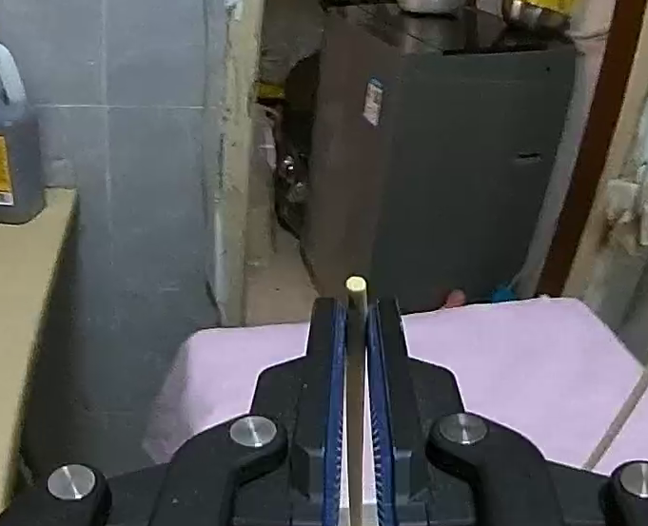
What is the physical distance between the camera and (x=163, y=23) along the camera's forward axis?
0.67 metres

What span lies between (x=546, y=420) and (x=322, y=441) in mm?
501

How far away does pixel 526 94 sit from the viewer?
4.187ft

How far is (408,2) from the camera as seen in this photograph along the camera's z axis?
55.42 inches

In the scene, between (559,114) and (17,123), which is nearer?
(17,123)

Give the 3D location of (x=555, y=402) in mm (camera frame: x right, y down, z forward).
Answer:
(224, 145, 537)

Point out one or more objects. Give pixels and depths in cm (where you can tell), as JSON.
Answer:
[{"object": "pink table", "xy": [553, 360], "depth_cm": 58.9}, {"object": "grey fridge", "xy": [439, 150], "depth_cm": 128.1}, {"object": "pale wooden chopstick", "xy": [355, 455]}]

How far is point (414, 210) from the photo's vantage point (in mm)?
1357

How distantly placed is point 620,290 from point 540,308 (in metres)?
0.60

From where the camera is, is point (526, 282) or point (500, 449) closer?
point (500, 449)

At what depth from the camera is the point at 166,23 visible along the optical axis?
0.67m

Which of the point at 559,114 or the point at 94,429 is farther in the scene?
the point at 559,114

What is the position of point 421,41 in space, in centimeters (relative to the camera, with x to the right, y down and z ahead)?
(21.6, -49.0, 122.3)

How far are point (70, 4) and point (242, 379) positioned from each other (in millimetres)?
493

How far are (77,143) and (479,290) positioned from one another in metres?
1.16

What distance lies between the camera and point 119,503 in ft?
0.23

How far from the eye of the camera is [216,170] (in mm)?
809

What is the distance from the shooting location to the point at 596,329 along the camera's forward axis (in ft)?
2.10
